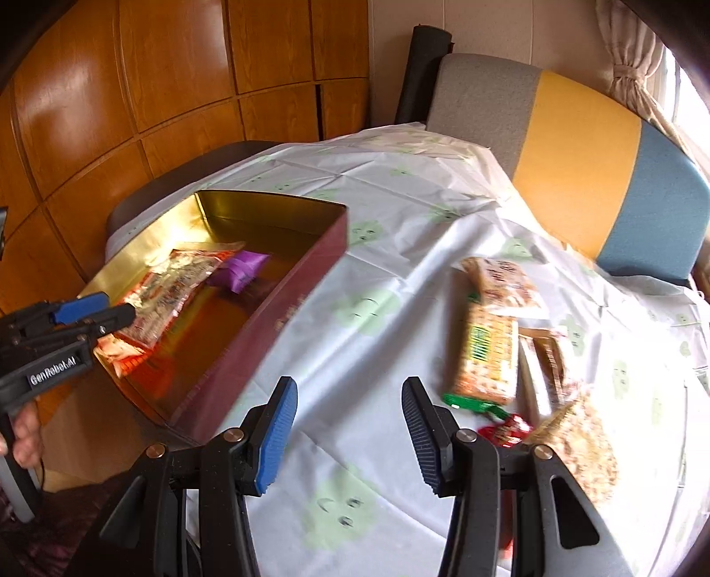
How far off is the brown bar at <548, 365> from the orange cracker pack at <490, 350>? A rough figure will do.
The Euclidean distance from the orange cracker pack at <490, 350> to the brown bar at <548, 365> measures 7 cm.
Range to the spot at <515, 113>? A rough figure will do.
The depth at the spot at <515, 113> is 58 cm.
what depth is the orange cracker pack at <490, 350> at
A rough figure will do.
The orange cracker pack at <490, 350> has a depth from the camera of 20 cm.
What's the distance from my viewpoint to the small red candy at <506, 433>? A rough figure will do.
The small red candy at <506, 433> appears at a camera distance of 16 cm.
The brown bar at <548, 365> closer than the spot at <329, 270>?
yes
